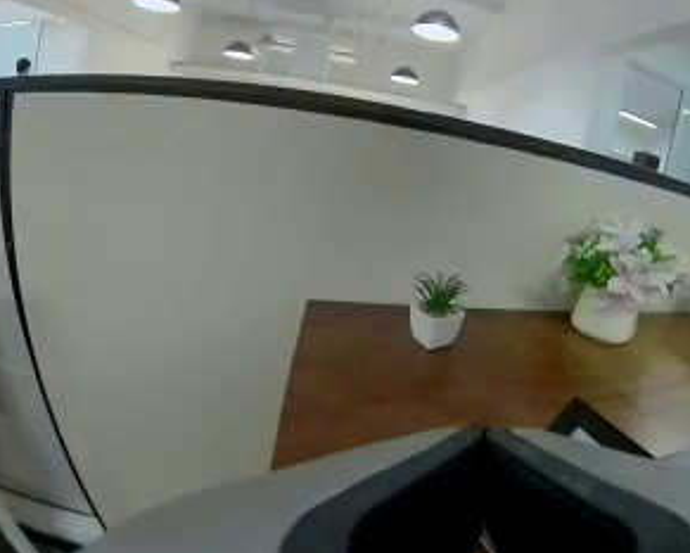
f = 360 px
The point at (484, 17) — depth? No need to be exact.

roughly 3.84 meters

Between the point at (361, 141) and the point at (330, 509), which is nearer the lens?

the point at (330, 509)

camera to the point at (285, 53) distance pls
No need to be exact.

roughly 5.05 meters

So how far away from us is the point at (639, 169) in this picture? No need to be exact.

roughly 0.45 meters

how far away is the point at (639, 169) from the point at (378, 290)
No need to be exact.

roughly 0.49 meters

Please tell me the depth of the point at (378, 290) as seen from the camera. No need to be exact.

roughly 0.52 meters

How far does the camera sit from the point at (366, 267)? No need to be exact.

roughly 0.51 meters

